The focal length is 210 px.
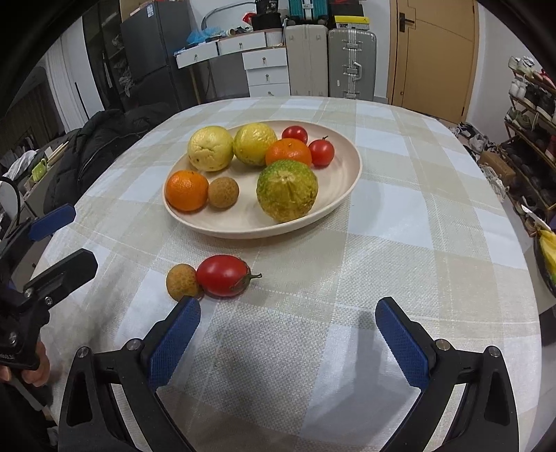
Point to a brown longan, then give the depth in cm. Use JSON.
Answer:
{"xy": [182, 281], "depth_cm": 12.8}

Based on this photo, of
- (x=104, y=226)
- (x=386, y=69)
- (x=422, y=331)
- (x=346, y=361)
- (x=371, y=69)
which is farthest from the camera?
(x=386, y=69)

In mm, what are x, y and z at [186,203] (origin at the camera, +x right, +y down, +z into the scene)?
(-89, -33, 171)

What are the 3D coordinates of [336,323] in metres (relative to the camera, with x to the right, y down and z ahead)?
(0.031, 0.052, 0.126)

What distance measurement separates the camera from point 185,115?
1.431ft

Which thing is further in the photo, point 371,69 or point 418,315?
point 371,69

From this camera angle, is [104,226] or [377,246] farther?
[104,226]

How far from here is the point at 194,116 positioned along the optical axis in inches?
16.36

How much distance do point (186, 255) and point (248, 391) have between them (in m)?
0.120

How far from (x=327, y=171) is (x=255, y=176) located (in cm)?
7.7

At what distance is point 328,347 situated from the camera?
117mm

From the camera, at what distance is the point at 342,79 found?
1.285 metres

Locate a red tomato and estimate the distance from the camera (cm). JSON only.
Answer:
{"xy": [223, 276], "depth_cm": 12.9}

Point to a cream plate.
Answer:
[344,194]

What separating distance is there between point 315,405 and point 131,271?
0.188m

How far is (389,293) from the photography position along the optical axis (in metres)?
0.134

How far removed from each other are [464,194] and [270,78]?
71.53 inches

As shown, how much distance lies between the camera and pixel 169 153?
29.3 cm

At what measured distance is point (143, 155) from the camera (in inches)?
12.15

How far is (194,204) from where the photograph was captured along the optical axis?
6.90 inches
